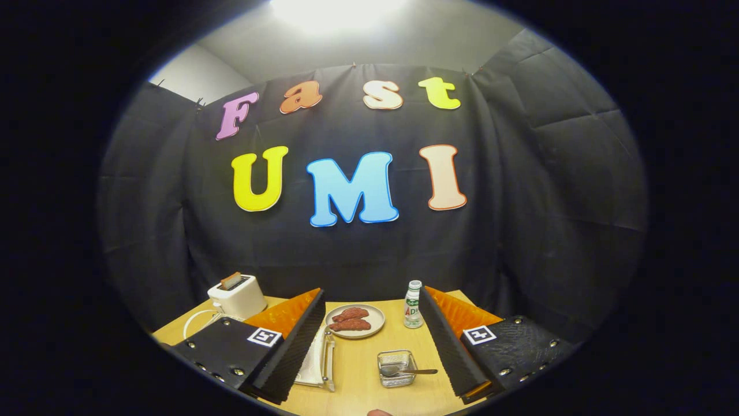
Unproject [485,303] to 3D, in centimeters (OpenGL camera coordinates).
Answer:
(57.4, -52.0, -75.9)

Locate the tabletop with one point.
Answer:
(358, 370)

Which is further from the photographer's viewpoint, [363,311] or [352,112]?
[352,112]

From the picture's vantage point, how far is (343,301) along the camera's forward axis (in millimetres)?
750

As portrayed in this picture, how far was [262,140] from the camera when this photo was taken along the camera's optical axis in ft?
2.342

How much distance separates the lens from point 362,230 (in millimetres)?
733

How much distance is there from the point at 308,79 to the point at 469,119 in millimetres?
858

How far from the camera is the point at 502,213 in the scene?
731mm

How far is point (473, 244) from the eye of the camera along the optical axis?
73.4cm

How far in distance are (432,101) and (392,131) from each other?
29.1 cm

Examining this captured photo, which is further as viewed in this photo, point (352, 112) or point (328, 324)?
point (352, 112)

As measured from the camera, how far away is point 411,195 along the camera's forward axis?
28.54 inches

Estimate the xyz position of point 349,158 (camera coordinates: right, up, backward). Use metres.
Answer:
(-0.102, 0.264, -0.722)

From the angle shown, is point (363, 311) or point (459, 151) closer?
point (363, 311)

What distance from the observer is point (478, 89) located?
0.667m

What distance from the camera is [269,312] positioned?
0.299 feet

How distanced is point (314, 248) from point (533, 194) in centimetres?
93.8

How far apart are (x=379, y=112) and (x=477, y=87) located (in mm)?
602
